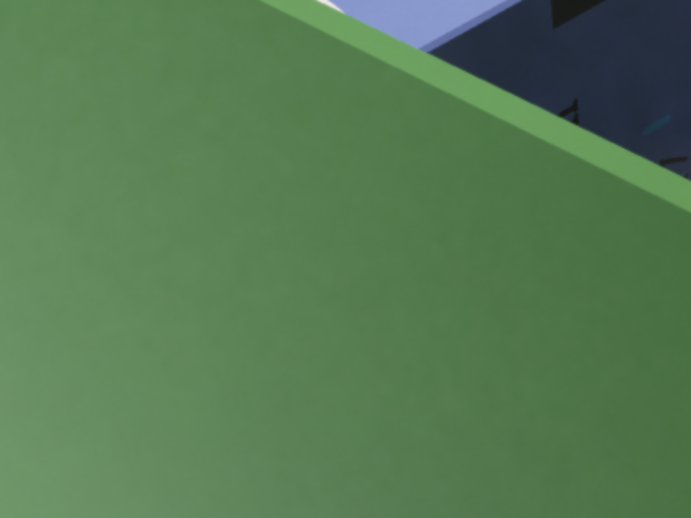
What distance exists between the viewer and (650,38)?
307 millimetres

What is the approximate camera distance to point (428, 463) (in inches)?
11.28

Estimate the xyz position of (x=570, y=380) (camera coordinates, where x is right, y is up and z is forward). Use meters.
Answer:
(0.030, -0.016, 0.256)

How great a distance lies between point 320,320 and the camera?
11.09 inches

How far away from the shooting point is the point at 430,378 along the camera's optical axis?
0.274 m

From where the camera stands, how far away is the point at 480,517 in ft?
0.940

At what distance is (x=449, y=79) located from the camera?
24.0 cm

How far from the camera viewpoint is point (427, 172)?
24.9 cm

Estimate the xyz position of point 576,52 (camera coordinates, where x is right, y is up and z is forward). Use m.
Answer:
(0.036, 0.032, 0.298)

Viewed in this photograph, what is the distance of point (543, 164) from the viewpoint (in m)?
0.236

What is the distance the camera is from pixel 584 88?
30.4 cm

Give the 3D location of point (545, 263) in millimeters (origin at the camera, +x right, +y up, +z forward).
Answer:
(26, -1, 246)
